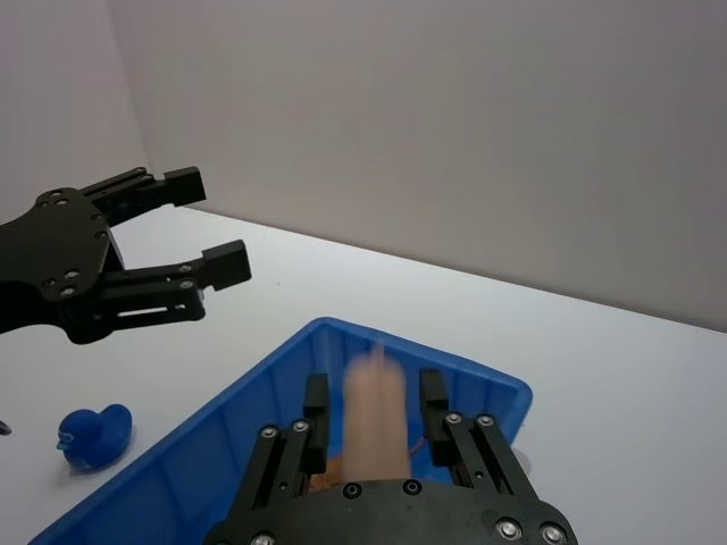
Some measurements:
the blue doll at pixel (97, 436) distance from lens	33.1cm
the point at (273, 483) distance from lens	12.0cm
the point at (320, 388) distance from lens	15.6cm
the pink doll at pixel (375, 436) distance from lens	14.5cm
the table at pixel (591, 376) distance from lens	39.3cm
